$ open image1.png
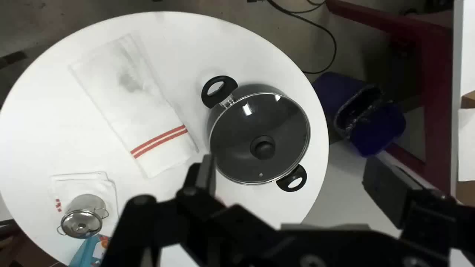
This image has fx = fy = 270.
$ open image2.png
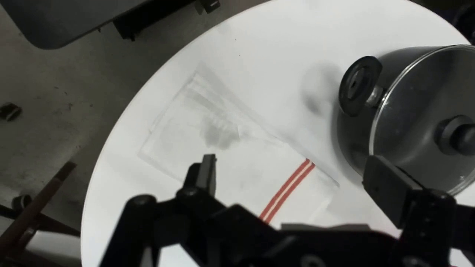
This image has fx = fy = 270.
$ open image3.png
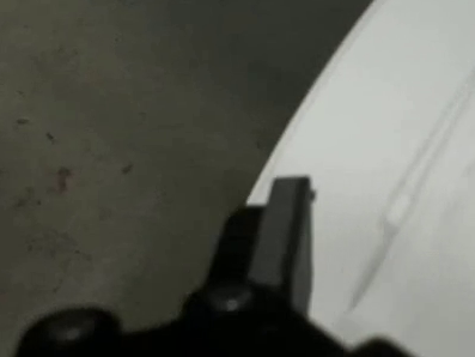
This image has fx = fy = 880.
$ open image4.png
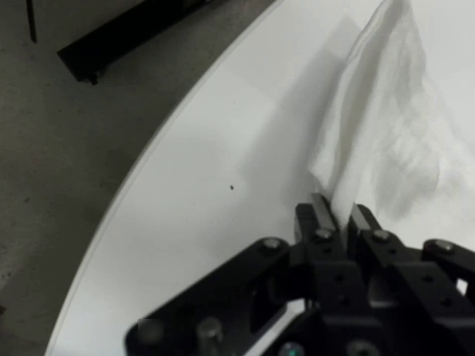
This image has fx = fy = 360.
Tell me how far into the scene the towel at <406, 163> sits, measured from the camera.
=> 0.192 m
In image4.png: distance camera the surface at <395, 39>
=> 0.169 m
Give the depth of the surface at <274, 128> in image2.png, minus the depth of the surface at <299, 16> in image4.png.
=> 0.262 m
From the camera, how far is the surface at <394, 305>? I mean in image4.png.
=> 0.096 m
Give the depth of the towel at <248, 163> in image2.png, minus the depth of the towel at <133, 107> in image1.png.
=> -0.190 m
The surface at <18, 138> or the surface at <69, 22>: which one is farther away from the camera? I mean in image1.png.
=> the surface at <69, 22>
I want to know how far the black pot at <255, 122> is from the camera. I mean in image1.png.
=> 0.604 m
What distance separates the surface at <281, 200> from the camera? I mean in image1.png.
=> 0.874 m
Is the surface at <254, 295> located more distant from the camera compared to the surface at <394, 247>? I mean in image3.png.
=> no
